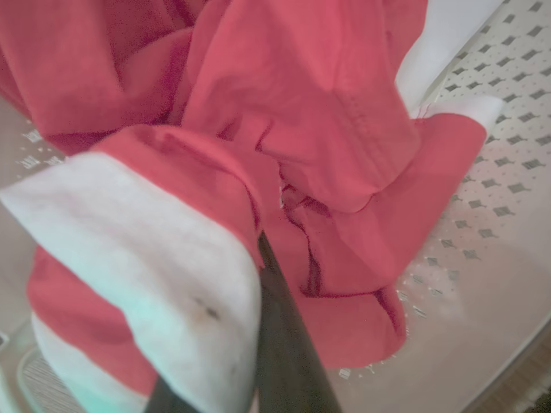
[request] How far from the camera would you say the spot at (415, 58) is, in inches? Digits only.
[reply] 7.4
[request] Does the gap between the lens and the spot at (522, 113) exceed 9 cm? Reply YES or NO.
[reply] YES.
